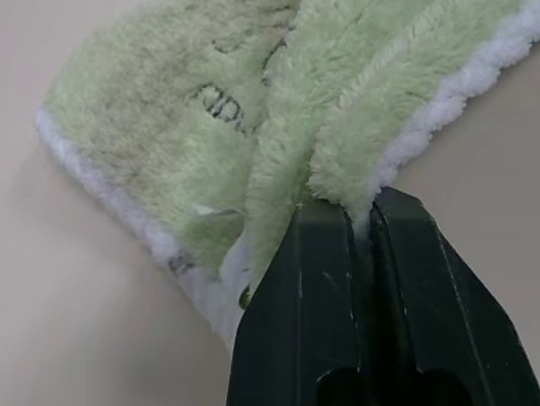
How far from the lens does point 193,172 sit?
148 millimetres

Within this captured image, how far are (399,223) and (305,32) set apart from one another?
2.03 inches

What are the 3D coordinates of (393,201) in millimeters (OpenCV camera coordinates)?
(19, 0, 81)

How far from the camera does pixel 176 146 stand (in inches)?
6.02

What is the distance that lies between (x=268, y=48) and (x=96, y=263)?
8.2 centimetres

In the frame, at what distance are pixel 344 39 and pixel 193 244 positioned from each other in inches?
2.56

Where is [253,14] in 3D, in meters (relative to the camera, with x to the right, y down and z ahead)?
(-0.005, -0.055, 0.156)

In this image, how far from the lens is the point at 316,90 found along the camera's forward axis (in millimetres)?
102

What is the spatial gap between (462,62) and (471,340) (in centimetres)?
5.7

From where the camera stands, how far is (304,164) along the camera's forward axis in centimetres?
9.9

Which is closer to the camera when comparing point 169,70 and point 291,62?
point 291,62

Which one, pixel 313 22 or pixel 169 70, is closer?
pixel 313 22

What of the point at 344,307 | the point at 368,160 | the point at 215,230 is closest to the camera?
the point at 344,307

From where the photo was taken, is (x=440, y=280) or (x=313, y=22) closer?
(x=440, y=280)

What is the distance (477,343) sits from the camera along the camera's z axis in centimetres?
6.2

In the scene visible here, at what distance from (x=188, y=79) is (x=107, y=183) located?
0.039m

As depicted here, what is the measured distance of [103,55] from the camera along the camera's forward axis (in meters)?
0.170

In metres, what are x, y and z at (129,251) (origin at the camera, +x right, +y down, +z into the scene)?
(-0.041, 0.014, 0.163)

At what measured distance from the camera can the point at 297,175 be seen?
0.325 ft

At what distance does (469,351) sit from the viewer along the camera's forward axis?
6.1 centimetres

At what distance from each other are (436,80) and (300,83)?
0.084ft

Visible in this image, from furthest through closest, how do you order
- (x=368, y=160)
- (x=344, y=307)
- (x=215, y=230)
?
(x=215, y=230)
(x=368, y=160)
(x=344, y=307)

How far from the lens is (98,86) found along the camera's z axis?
0.169m
